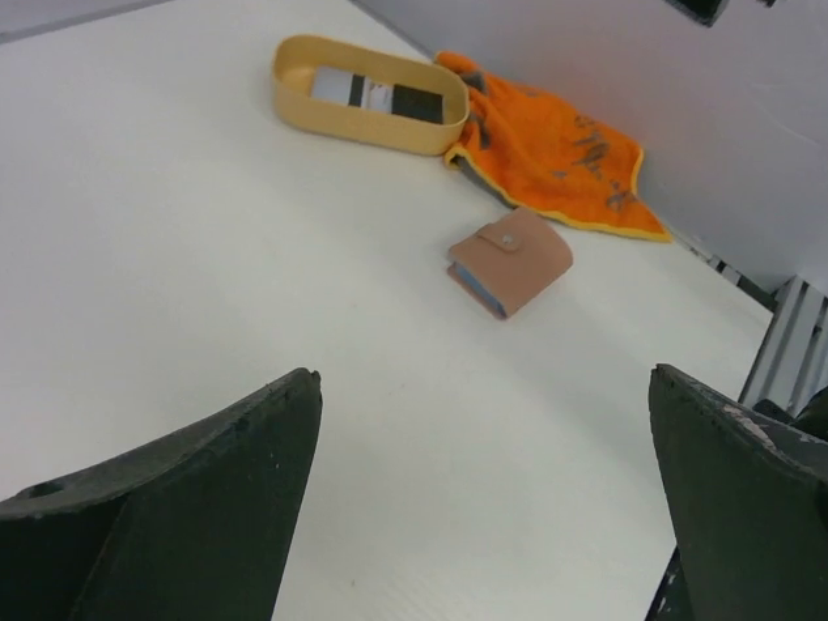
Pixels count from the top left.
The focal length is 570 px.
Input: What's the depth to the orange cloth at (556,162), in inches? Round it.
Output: The depth is 25 inches.
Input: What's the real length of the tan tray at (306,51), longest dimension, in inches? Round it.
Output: 8 inches or so.
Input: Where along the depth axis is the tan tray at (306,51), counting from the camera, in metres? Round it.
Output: The tan tray at (306,51) sits about 0.57 metres away.
